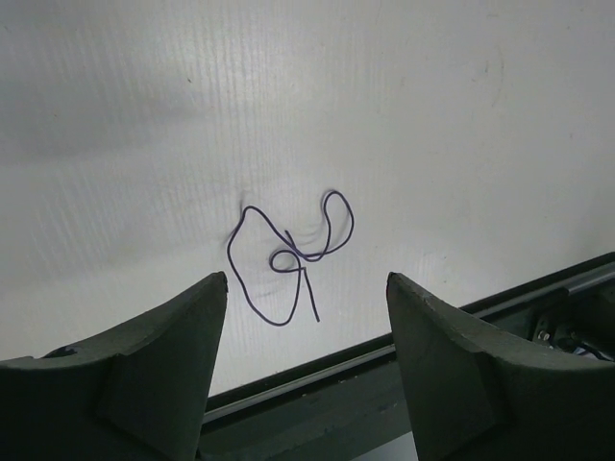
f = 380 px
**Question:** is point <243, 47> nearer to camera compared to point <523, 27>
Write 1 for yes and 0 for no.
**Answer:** 1

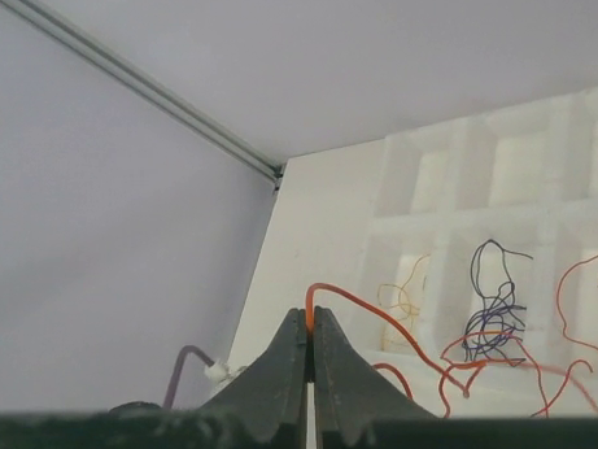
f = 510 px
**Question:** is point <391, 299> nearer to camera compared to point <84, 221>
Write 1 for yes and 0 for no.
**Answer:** 1

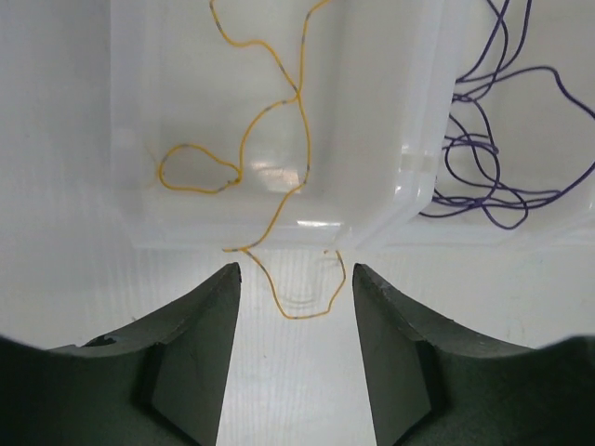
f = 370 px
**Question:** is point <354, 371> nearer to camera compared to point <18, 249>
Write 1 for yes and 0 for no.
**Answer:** 0

